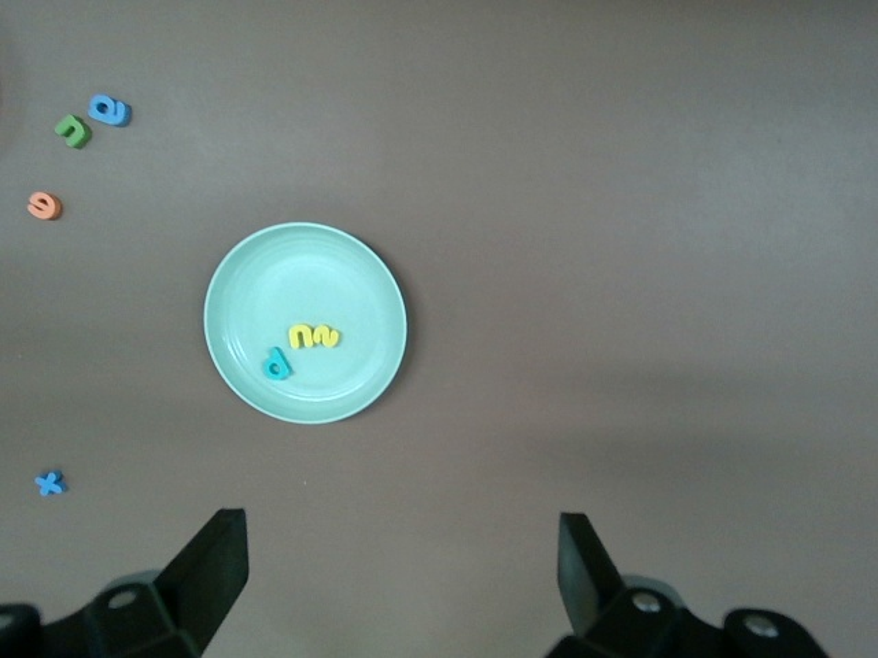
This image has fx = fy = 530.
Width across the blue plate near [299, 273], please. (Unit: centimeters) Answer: 19.6 centimeters.
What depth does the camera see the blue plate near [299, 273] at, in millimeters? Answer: 526 millimeters.
